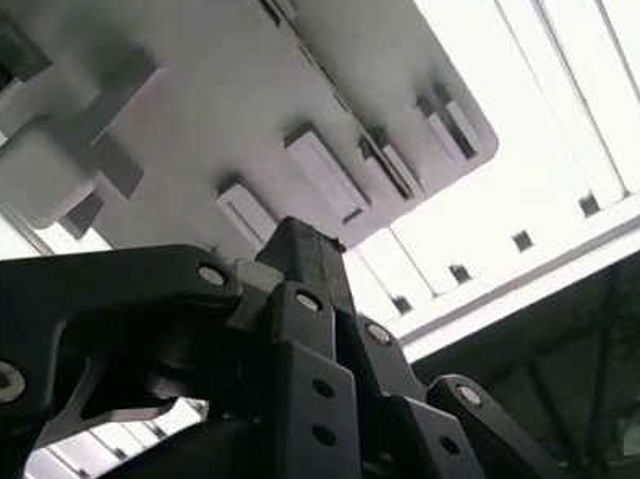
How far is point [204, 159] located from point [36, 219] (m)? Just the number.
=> 0.144
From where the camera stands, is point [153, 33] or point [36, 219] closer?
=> point [36, 219]
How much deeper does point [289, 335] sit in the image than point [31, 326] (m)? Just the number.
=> 0.026
